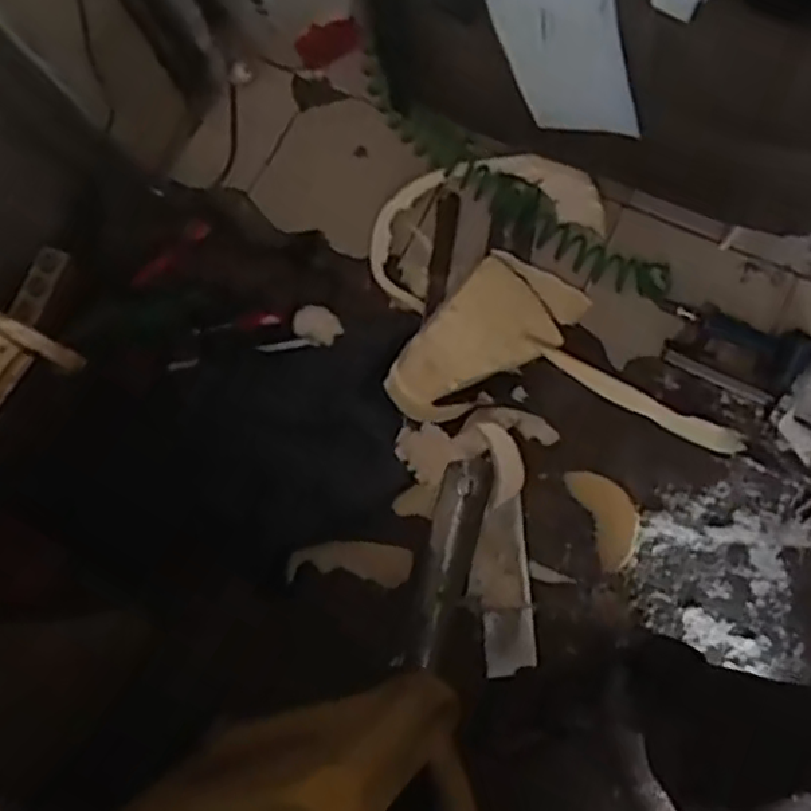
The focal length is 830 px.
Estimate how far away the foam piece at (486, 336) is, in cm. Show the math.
Edge pixels: (547, 271), (411, 419)
Real size ~ 30.8 cm
Size in the image = sqrt((547 - 411)**2 + (419 - 271)**2) = 201 px
Depth = focal length * real size / size in the image = 830 * 30.8 / 201 = 127.2 cm
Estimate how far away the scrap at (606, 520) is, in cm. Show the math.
Edge pixels: (575, 471), (618, 571)
Real size ~ 16.4 cm
Size in the image = sqrt((618 - 575)**2 + (571 - 471)**2) = 109 px
Depth = focal length * real size / size in the image = 830 * 16.4 / 109 = 124.9 cm
